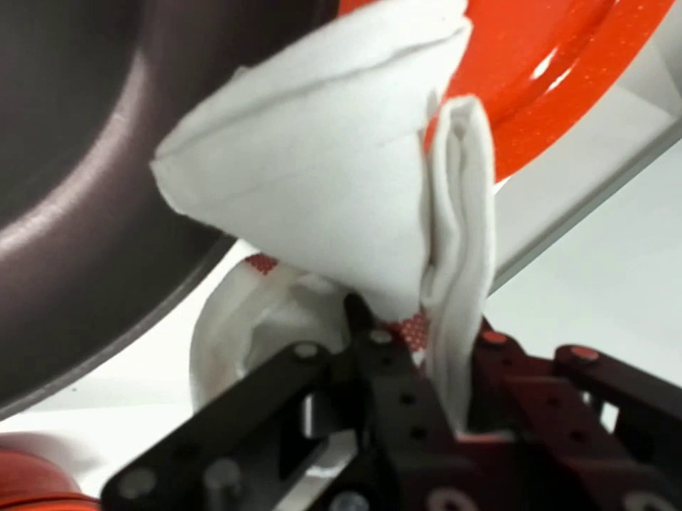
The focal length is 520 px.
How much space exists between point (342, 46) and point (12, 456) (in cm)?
30.9

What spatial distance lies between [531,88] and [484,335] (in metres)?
0.235

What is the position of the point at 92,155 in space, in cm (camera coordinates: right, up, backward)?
(-9.7, 3.9, -19.9)

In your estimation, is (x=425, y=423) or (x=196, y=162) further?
(x=196, y=162)

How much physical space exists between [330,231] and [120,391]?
23.9 cm

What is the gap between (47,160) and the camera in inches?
7.50

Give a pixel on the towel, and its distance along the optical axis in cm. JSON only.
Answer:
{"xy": [315, 170], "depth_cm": 13.8}

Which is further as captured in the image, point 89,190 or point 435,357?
point 89,190

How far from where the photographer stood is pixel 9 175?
0.186 m

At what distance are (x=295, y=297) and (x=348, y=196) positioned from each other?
33mm

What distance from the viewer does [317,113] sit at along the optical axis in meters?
0.132

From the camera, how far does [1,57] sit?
0.528ft

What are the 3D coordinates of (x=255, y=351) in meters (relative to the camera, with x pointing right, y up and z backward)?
(-0.024, -0.027, -0.146)

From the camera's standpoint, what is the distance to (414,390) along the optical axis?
0.332ft

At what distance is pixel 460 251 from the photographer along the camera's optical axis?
5.61 inches

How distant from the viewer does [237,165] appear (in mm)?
139

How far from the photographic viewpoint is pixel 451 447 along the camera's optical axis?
0.086 meters

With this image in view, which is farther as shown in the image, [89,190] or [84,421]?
[84,421]
